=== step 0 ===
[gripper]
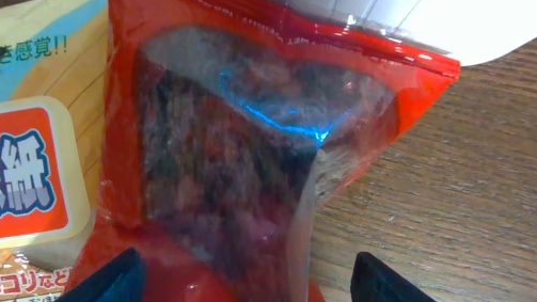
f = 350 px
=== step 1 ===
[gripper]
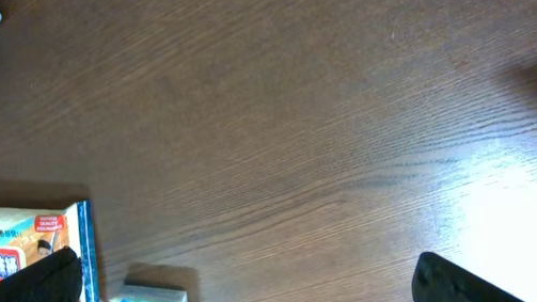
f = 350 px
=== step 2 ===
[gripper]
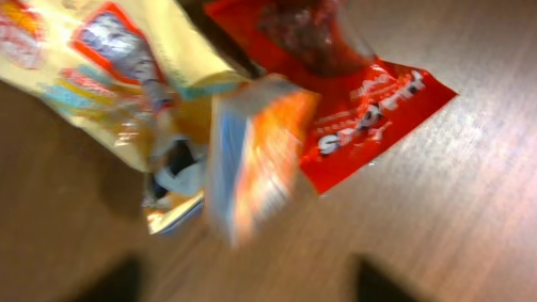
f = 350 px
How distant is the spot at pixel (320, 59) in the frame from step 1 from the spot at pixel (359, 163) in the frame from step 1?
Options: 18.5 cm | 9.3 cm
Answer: 9.3 cm
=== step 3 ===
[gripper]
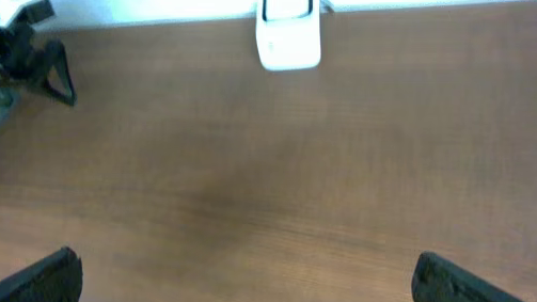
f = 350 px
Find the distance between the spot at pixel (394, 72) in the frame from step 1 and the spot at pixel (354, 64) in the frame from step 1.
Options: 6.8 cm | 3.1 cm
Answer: 3.1 cm
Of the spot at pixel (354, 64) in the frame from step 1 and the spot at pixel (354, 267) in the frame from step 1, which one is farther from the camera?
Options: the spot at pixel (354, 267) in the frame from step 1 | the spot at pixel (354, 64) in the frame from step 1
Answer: the spot at pixel (354, 267) in the frame from step 1
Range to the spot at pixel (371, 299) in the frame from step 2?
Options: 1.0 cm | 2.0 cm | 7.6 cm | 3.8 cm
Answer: 7.6 cm
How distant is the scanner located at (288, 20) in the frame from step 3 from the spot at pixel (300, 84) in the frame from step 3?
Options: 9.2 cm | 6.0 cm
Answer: 9.2 cm
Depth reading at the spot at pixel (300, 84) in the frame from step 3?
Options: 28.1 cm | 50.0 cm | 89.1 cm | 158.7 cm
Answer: 50.0 cm
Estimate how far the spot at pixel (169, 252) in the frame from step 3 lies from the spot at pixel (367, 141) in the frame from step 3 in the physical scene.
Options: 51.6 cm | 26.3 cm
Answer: 26.3 cm
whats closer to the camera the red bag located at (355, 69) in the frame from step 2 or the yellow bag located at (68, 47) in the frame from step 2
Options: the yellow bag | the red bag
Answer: the yellow bag
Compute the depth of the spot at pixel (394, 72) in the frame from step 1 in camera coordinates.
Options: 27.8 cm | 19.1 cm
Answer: 27.8 cm
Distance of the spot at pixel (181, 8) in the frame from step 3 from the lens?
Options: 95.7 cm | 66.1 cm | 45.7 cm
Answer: 66.1 cm
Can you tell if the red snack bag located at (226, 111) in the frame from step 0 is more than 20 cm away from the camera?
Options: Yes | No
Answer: No
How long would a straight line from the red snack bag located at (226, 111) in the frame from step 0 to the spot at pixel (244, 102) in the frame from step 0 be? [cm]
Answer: 0.5 cm
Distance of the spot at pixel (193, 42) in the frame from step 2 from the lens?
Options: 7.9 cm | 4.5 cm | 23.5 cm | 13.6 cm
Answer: 23.5 cm
